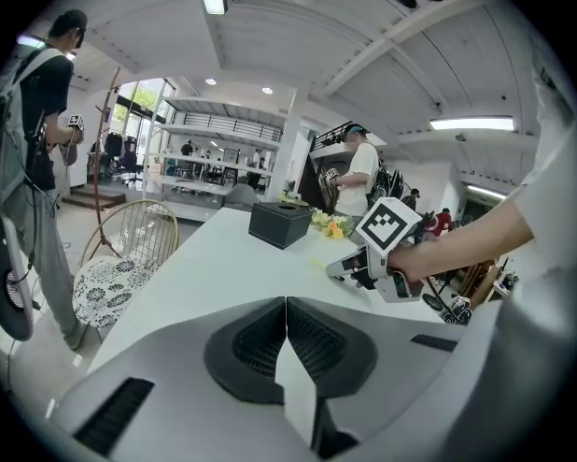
Prompt: Identify whichever of the surface at (191, 195) and the surface at (374, 293) lies farther from the camera.
[1] the surface at (374, 293)
[2] the surface at (191, 195)
Response: 2

Prompt: Guess how far the surface at (274, 262) is from the lens.
[1] 0.18 metres
[2] 0.53 metres
[3] 0.31 metres
[4] 0.11 metres
Response: 3

Prompt: Is it the surface at (299, 148) or the surface at (232, 113) that's farther from the camera?
[1] the surface at (232, 113)
[2] the surface at (299, 148)
Response: 2

Prompt: Give the depth of the surface at (368, 108) relative to the camera.
[1] 2.07 metres
[2] 4.08 metres
Response: 1

Prompt: From the camera, how far is the surface at (338, 296)?
[1] 0.39 metres
[2] 0.93 metres
[3] 0.60 metres
[4] 0.25 metres
Response: 4

